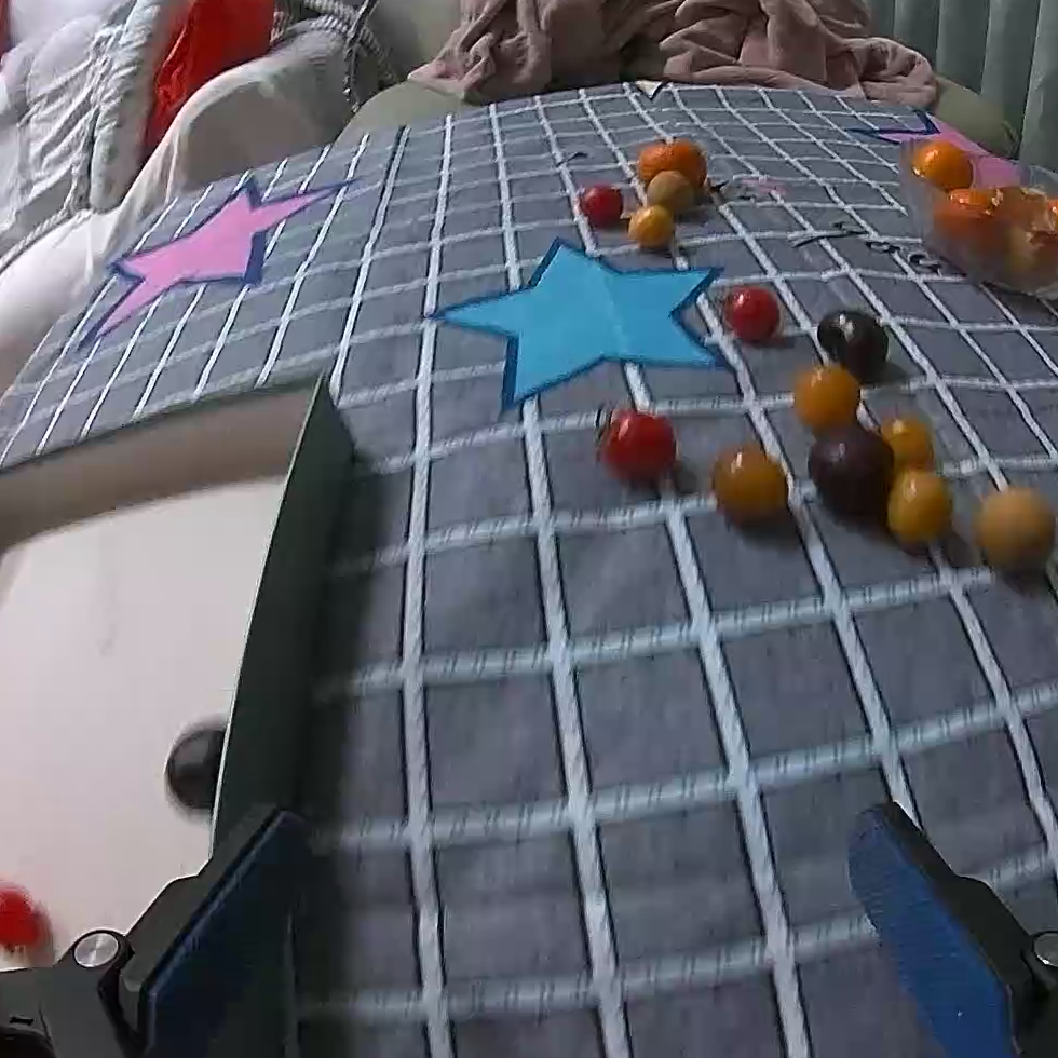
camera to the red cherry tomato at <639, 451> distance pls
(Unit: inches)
Looks like 7.7 inches.
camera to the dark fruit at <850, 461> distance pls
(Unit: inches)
Looks like 7.1 inches.
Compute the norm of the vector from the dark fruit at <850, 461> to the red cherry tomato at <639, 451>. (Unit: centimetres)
I'd say 6.3 centimetres.
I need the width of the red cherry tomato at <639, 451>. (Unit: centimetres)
About 2.3 centimetres, judging by the image.
